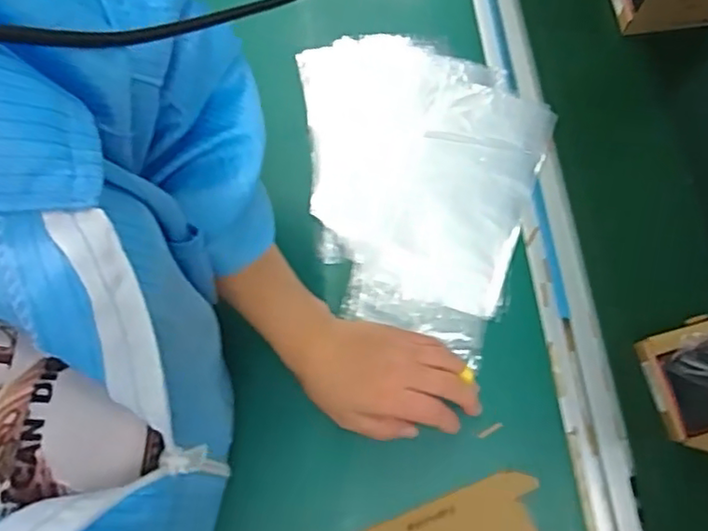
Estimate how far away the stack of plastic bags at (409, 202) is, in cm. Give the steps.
Edge pixels: (470, 62), (472, 369)
Physical size ≈ 27.9 cm
Apparent size = √((472 − 470)² + (369 − 62)²) = 307 px
Focal length ≈ 620 px
Distance = focal length × physical size / apparent size = 620 × 27.9 / 307 = 56.3 cm
